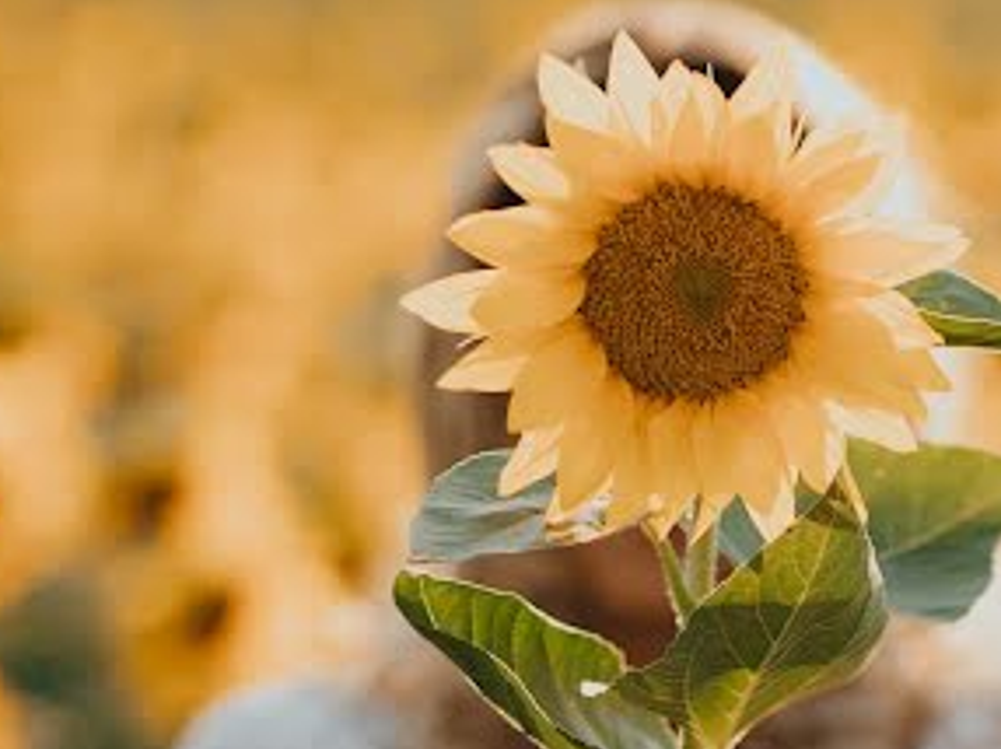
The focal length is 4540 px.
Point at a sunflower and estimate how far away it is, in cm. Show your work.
Pixel: (691, 299)
Endpoints: (425, 285), (936, 341)
Span in the image = √((936 - 425)² + (341 - 285)²) = 514 px
Real span ≈ 15.1 cm
Distance = focal length × real span / span in the image = 4540 × 15.1 / 514 = 133.4 cm
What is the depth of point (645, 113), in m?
1.315
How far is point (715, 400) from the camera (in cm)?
133.7
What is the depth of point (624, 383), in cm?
134.5
